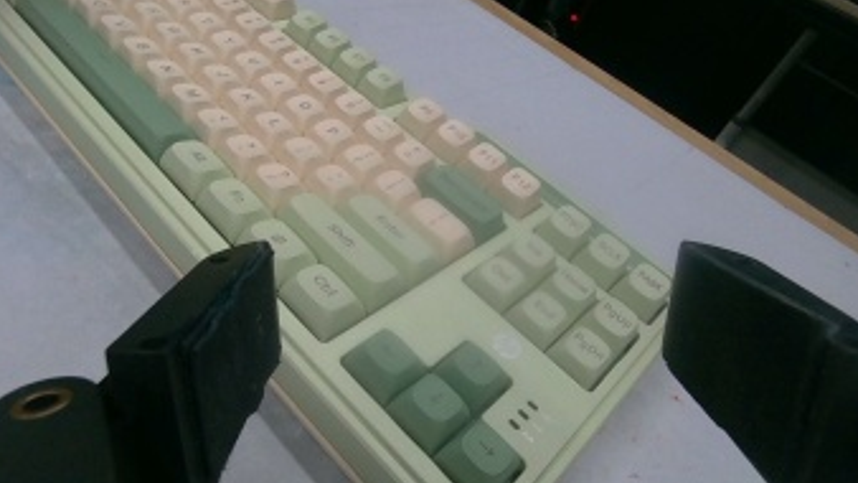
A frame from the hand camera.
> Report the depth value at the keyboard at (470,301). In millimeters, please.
191 mm, roughly.
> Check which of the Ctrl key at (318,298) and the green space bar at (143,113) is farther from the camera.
The green space bar, it's more distant.
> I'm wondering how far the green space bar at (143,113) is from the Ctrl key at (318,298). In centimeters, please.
roughly 10.3 cm
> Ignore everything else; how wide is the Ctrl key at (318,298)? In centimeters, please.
Something like 1.6 cm.
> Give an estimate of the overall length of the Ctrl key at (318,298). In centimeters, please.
Roughly 2.3 cm.
